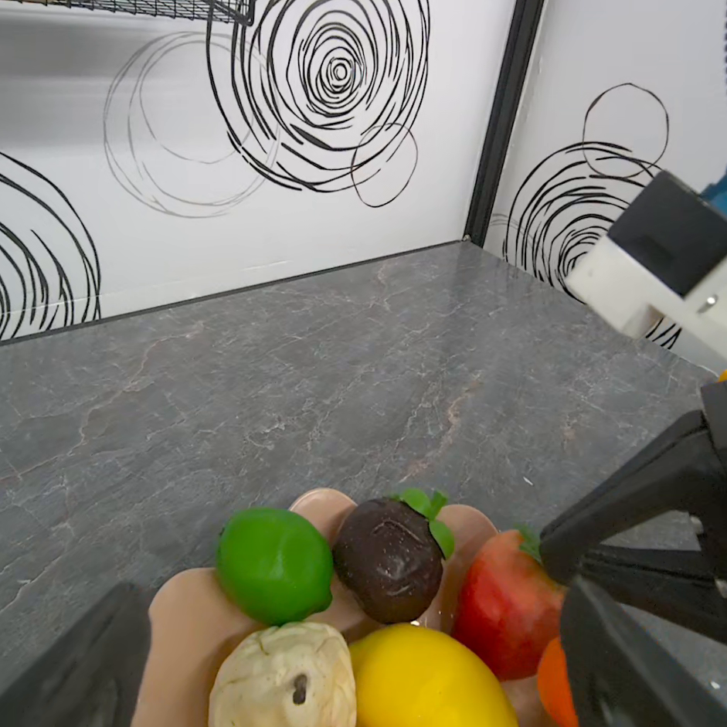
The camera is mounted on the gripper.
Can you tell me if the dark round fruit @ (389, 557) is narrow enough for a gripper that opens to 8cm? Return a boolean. True
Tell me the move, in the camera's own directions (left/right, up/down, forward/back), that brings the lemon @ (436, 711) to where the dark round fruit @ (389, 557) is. Left 1.9cm, up 5.0cm and forward 3.3cm
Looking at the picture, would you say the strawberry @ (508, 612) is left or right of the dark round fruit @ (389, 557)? Right
